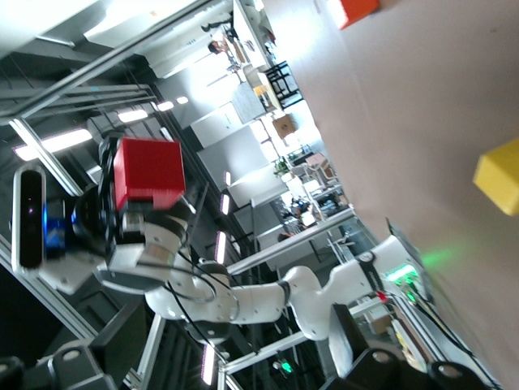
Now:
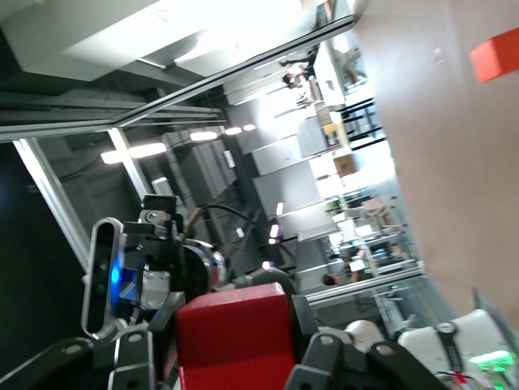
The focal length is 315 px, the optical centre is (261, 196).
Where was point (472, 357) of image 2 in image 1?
[387, 277]
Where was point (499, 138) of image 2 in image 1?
[371, 80]
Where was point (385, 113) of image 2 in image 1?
[295, 69]
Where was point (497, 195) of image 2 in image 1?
[381, 132]
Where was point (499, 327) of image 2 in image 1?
[406, 247]
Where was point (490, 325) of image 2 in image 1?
[400, 246]
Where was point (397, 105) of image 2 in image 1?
[302, 59]
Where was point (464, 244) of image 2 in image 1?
[372, 181]
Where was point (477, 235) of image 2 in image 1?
[378, 171]
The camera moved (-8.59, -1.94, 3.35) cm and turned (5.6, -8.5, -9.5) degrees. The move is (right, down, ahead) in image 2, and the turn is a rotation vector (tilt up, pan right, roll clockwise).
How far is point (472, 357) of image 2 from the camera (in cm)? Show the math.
Match in image 1: (387, 277)
Lens distortion: small
Without the rotation = (387, 277) rotated by (-5.6, 8.5, 9.5) degrees = (431, 344)
Parallax in x = 431 - 472 = -41 px
Pixels from centre = 431 - 261 = 170 px
Depth = (focal length * move right - pixels from centre * move ahead) / parallax = (315 * (-8.59) - 170 * 3.35) / (-41) = (-2705.85 - 569.5) / (-41) = -3275.35 / (-41) = 79.9 cm
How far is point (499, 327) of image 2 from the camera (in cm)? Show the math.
Match in image 1: (406, 247)
Lens distortion: small
Without the rotation = (406, 247) rotated by (-5.6, 8.5, 9.5) degrees = (457, 315)
Parallax in x = 457 - 499 = -42 px
Pixels from centre = 457 - 261 = 196 px
Depth = (focal length * move right - pixels from centre * move ahead) / parallax = (315 * (-8.59) - 196 * 3.35) / (-42) = (-2705.85 - 656.6) / (-42) = -3362.45 / (-42) = 80.1 cm
